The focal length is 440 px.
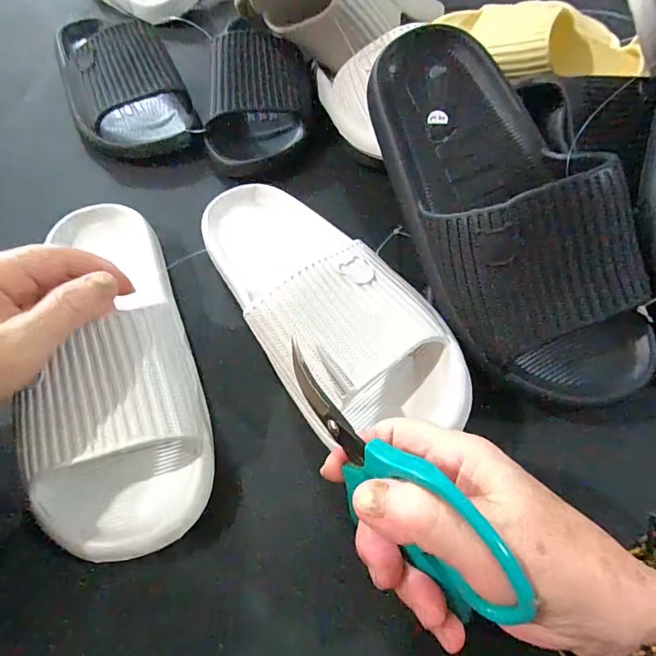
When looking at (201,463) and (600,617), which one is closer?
(600,617)

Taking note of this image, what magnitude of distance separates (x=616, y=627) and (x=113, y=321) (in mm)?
261

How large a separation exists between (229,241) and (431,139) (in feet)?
0.539

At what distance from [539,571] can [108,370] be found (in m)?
0.219

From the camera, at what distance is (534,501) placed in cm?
17.4

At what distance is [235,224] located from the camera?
347mm

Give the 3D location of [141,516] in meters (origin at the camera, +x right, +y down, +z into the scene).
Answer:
(-0.100, 0.100, 0.232)

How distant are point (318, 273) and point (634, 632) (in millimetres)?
211

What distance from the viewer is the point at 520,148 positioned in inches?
10.95

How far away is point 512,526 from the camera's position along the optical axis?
0.536 ft

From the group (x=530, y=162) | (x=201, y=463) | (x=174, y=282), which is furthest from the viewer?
(x=174, y=282)

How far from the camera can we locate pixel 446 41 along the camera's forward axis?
29.5 cm

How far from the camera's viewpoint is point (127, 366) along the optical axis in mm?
237

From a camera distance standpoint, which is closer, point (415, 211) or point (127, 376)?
point (127, 376)

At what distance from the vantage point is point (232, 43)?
0.414 m

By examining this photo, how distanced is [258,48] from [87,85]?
0.169 m

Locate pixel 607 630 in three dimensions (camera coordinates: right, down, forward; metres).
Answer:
(0.101, 0.110, 0.158)

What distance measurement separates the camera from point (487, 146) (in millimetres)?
284

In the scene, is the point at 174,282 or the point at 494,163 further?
the point at 174,282

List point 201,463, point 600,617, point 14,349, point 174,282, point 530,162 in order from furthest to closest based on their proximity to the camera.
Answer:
point 174,282, point 530,162, point 201,463, point 14,349, point 600,617

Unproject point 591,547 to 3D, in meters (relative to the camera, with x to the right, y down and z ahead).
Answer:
(0.100, 0.083, 0.165)

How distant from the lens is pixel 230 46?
41.3cm
